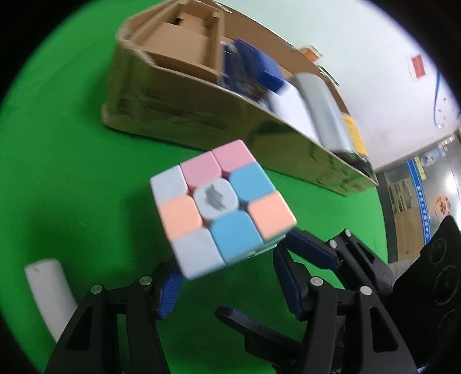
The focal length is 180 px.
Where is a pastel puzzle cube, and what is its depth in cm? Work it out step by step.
Location: (223, 213)
Endpoints: (165, 232), (273, 185)
Apparent size = √((273 − 165)² + (232 − 185)²) = 118 px
Real size ≈ 5.6 cm
Depth = focal length × real size / apparent size = 180 × 5.6 / 118 = 8.5 cm
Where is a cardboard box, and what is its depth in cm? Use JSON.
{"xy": [152, 100], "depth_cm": 9.5}
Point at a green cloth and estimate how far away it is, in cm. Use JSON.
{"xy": [98, 164], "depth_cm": 10.7}
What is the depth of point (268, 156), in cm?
17.1
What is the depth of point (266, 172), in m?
0.198
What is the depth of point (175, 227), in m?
0.078
